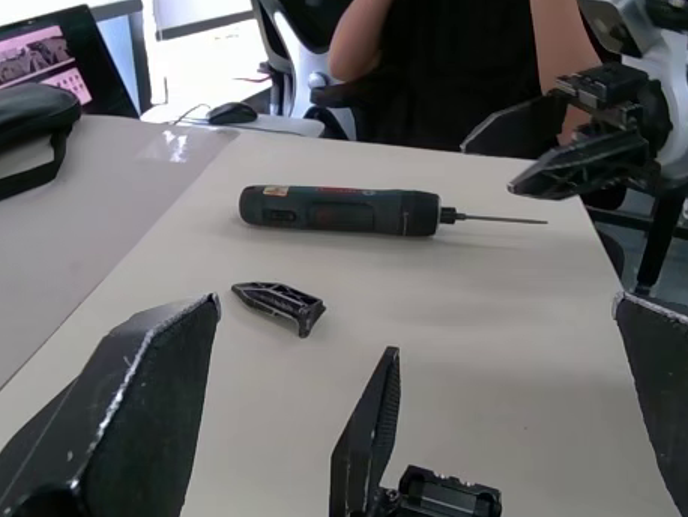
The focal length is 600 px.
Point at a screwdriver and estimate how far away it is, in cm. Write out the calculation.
Position in the image: (410, 214)
Endpoints: (239, 202), (545, 222)
Span in pixels = sqrt((545 - 239)^2 + (222 - 202)^2) = 307 px
True span ≈ 27.8 cm
Distance from the camera = focal length * true span / span in pixels = 600 * 27.8 / 307 = 54.3 cm
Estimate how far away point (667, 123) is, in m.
0.34
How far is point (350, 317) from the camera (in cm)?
41.0
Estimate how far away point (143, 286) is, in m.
0.43
